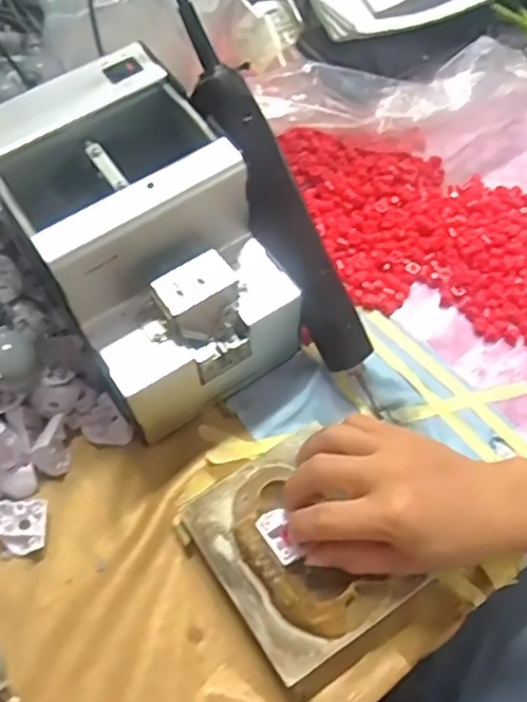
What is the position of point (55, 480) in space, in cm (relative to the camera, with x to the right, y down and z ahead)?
(-13.6, 8.5, 44.6)

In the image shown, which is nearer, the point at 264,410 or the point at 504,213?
the point at 264,410

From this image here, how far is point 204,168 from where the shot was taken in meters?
0.39

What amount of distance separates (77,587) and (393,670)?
7.52 inches

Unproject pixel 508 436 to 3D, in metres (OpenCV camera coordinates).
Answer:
(0.161, 0.056, 0.456)

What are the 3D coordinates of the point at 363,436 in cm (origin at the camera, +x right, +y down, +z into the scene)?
(5.5, 4.7, 38.2)

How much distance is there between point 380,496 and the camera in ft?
1.15

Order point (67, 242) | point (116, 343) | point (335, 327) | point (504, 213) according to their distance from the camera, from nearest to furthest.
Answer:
point (67, 242) < point (116, 343) < point (335, 327) < point (504, 213)

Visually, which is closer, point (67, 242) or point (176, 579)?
point (67, 242)

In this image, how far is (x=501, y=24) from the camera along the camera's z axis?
0.65 m

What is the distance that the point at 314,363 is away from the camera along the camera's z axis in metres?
0.48

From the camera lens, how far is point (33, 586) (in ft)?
1.36

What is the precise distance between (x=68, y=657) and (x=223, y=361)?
19.3 centimetres

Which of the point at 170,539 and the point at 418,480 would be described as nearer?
the point at 418,480

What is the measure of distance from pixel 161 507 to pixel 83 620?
0.08 metres

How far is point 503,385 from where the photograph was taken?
47.5cm

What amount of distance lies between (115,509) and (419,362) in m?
0.23

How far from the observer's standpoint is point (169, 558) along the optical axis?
0.42 meters

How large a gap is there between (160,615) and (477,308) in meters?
0.30

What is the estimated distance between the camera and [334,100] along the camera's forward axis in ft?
1.78

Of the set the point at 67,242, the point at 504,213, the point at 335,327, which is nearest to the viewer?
the point at 67,242

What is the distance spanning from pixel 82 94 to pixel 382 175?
24.7cm

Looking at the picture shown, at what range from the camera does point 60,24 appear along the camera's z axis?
18.06 inches
